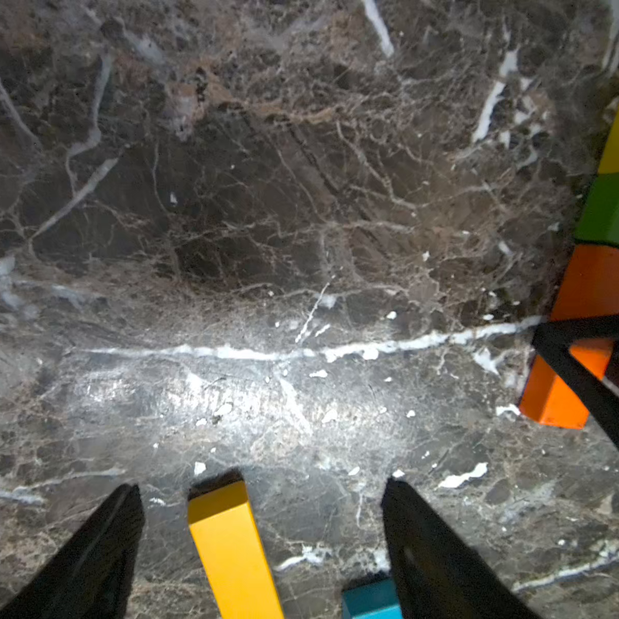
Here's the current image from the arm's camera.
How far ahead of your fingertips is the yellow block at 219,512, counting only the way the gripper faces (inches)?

1.6 inches

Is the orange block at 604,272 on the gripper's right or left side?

Right

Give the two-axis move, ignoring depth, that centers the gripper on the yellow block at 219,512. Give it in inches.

Left 0.7 inches and down 2.6 inches

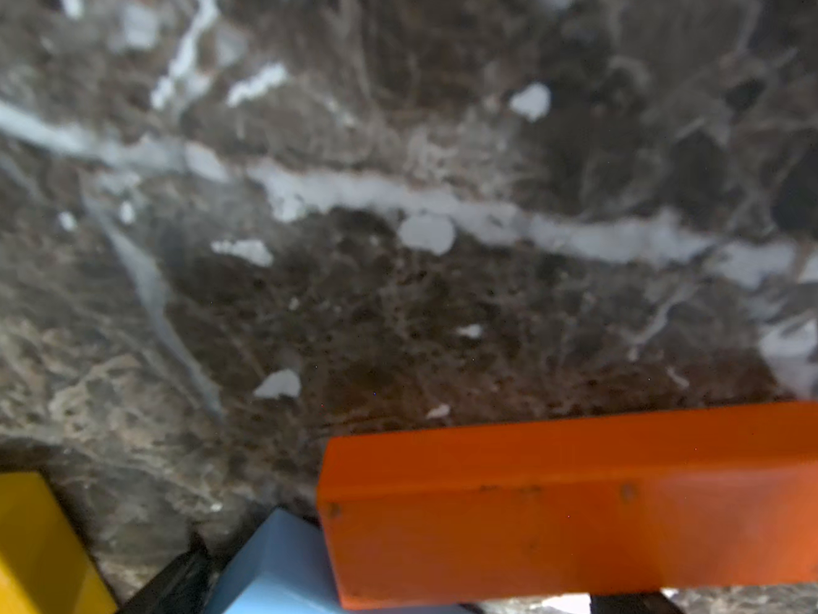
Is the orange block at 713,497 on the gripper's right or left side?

Right

